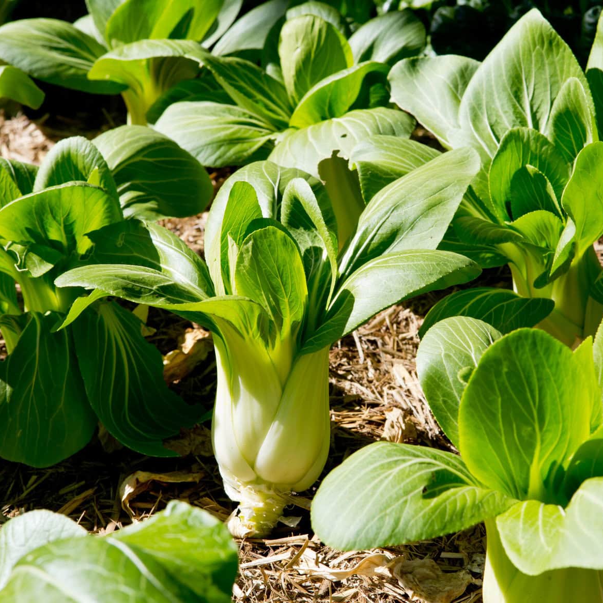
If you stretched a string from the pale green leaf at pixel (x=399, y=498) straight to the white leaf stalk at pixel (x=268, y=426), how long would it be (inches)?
Close to 5.7 in.
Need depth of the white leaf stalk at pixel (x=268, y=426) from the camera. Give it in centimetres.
75.7 cm.
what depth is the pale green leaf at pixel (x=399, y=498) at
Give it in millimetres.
About 634 mm from the camera.
